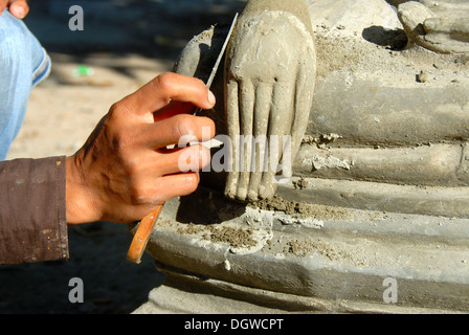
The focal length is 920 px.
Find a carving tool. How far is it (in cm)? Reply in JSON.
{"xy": [154, 215], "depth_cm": 76.4}
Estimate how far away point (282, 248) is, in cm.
81.8
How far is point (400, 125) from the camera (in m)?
0.79
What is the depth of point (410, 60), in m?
0.82
